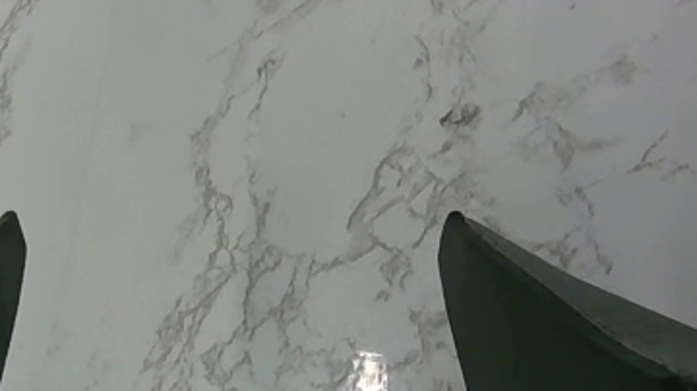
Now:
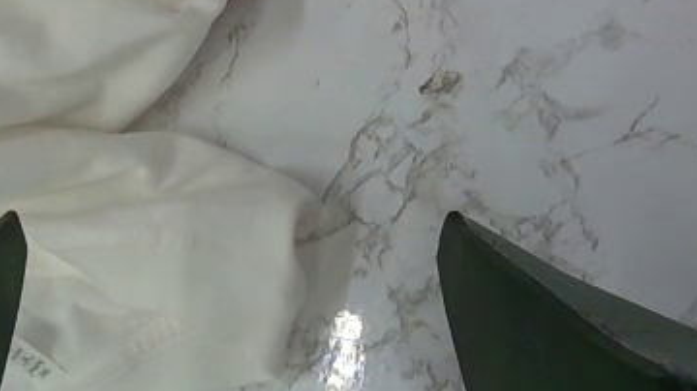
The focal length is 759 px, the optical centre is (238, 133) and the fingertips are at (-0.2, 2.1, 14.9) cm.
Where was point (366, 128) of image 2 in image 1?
[389, 158]
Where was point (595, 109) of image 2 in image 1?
[608, 140]
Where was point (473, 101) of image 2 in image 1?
[491, 133]
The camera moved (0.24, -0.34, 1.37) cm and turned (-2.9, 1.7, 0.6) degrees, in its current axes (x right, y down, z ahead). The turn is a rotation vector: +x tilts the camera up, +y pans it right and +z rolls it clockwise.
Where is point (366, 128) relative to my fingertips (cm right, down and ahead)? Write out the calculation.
Match in image 1: (389, 158)
Lens distortion: small
With the camera's turn undone = (389, 158) rotated by (2.9, -1.7, -0.6) degrees = (366, 118)
Disparity in y = 118 - 128 = -10 px
Pixels from centre = 118 - 133 = -15 px
Depth = (focal length * move down - pixels from centre * move ahead) / disparity = (759 * (-0.34) - (-15) * 1.37) / (-10) = (-258.06 - (-20.55)) / (-10) = -237.51 / (-10) = 23.8 cm
Right of the camera = (x - centre x) * depth / focal length = (366 - 238) * 23.8 / 759 = 4.0 cm
Down from the camera = (y - centre y) * depth / focal length = (128 - 133) * 23.8 / 759 = -0.2 cm
From the fingertips = (right, down, depth) - fingertips = (4.0, -0.2, 23.8) - (-0.2, 2.1, 14.9) = (4.2, -2.3, 8.9) cm
Would the fingertips close on that exact spot? no
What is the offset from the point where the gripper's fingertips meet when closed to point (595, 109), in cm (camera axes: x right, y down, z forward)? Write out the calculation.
Match in image 1: (608, 140)
Lens distortion: small
With the camera's turn undone = (608, 140) rotated by (2.9, -1.7, -0.6) degrees = (581, 98)
Disparity in x = 581 - 595 = -14 px
Pixels from centre = 581 - 238 = 343 px
Depth = (focal length * move right - pixels from centre * move ahead) / disparity = (759 * 0.24 - 343 * 1.37) / (-14) = (182.16 - 469.91) / (-14) = -287.75 / (-14) = 20.6 cm
Right of the camera = (x - centre x) * depth / focal length = (595 - 238) * 20.6 / 759 = 9.7 cm
Down from the camera = (y - centre y) * depth / focal length = (109 - 133) * 20.6 / 759 = -0.7 cm
From the fingertips = (right, down, depth) - fingertips = (9.7, -0.7, 20.6) - (-0.2, 2.1, 14.9) = (9.9, -2.8, 5.7) cm
Would the fingertips close on that exact spot? no
